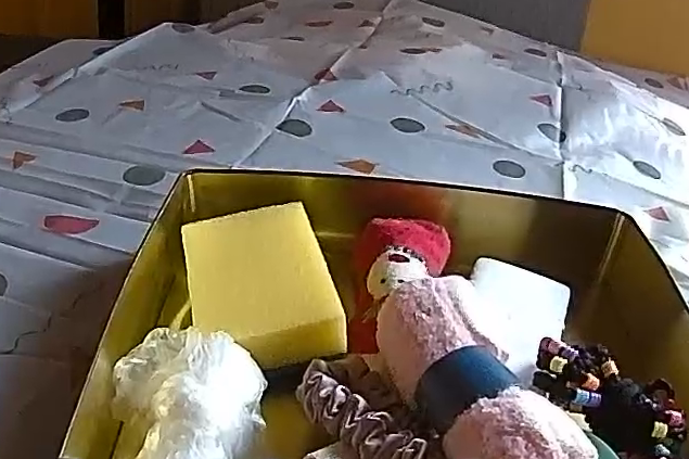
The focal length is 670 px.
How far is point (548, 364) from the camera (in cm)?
27.8
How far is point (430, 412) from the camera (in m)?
0.243
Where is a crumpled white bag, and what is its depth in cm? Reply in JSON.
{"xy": [190, 408], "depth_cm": 25.0}
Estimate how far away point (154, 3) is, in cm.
130.7
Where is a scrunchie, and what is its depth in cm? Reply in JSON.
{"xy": [369, 430], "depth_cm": 24.7}
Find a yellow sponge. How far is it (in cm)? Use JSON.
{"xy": [266, 278], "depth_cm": 32.2}
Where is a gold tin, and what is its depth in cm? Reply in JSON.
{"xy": [394, 194], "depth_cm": 37.8}
